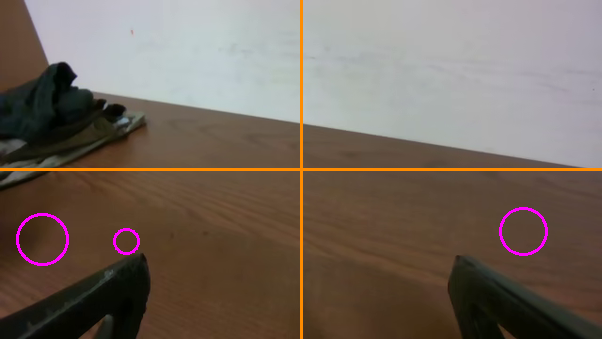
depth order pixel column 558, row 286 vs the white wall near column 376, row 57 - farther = The white wall near column 376, row 57
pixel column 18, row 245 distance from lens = 33.8 cm
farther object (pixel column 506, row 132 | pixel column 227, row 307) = Pixel column 506, row 132
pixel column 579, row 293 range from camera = 29.3 cm
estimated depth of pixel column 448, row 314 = 27.1 cm
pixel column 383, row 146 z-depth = 56.8 cm
